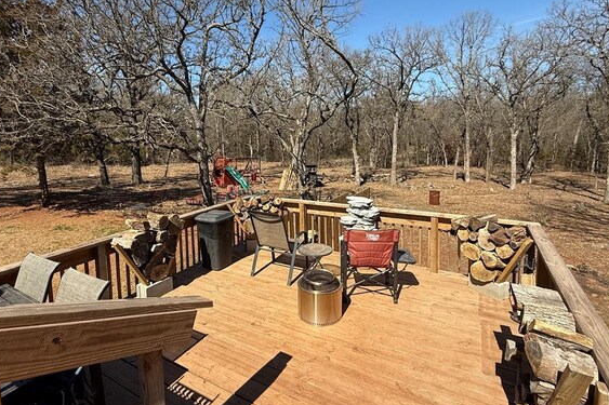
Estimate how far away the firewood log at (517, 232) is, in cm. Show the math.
Opposite edges: (506, 229), (526, 230)
Physical span ≈ 22.5 cm
Span in pixels = √((526 − 506)² + (230 − 229)²) = 20 px
Focal length ≈ 340 px
Distance from the camera = focal length × physical span ÷ span in pixels = 340 × 22.5 ÷ 20 = 382.5 cm
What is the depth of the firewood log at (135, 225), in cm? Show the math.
Opposite edges: (124, 223), (150, 225)
Physical span ≈ 27.6 cm
Span in pixels = √((150 − 124)² + (225 − 223)²) = 26 px
Distance from the camera = focal length × physical span ÷ span in pixels = 340 × 27.6 ÷ 26 = 360.9 cm
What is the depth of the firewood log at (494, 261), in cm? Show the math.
Opposite edges: (482, 251), (500, 269)
Physical span ≈ 28.9 cm
Span in pixels = √((500 − 482)² + (269 − 251)²) = 25 px
Distance from the camera = focal length × physical span ÷ span in pixels = 340 × 28.9 ÷ 25 = 393.0 cm
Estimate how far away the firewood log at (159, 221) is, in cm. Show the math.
Opposite edges: (147, 221), (169, 221)
Physical span ≈ 24.4 cm
Span in pixels = 169 − 147 = 22 px
Distance from the camera = focal length × physical span ÷ span in pixels = 340 × 24.4 ÷ 22 = 377.1 cm
